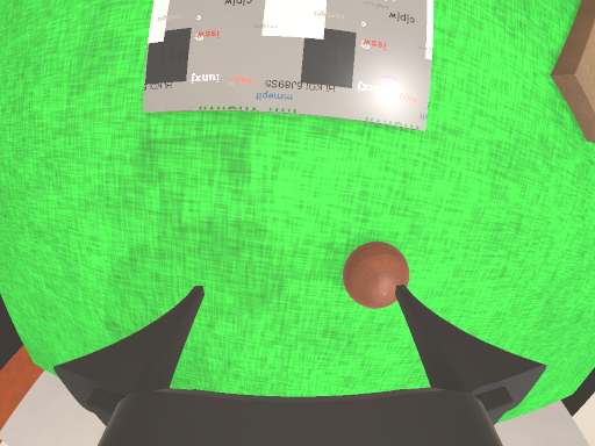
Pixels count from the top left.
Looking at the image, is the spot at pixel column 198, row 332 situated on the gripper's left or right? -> left
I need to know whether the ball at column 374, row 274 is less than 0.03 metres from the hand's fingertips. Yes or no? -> no
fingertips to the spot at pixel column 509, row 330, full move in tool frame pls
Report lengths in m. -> right by 0.208, down by 0.109 and forward by 0.065
